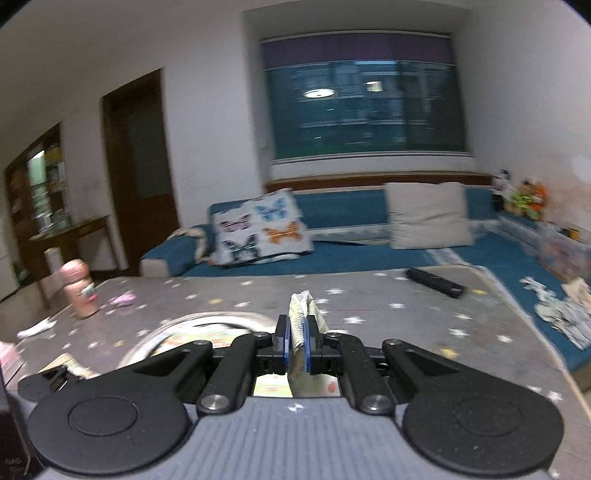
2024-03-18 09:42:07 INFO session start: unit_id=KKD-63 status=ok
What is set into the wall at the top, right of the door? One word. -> window
Are the camera and the surface at 365,174 less than 1 metre apart? (Y/N) -> N
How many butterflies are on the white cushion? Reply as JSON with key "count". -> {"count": 4}
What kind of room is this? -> a living room
Depth to the dark remote @ 436,282, please. Give it in meters. -> 0.55 metres
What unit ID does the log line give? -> KKD-63
I'm trying to tell which is farther from the camera, the surface at 290,174 or the surface at 397,366. -> the surface at 290,174
